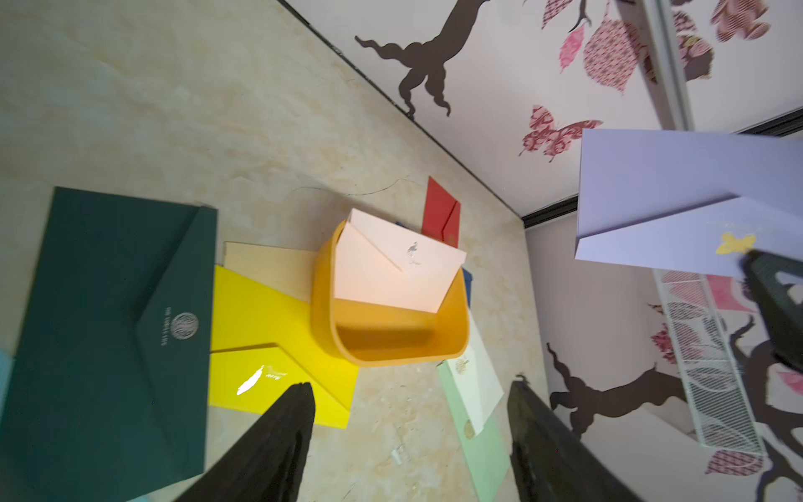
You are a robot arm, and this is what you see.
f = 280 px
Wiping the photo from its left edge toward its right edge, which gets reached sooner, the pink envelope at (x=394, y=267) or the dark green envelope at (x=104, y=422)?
the dark green envelope

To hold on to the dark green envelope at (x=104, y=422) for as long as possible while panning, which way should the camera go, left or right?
left

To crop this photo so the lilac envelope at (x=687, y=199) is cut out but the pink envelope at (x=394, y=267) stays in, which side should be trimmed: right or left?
right

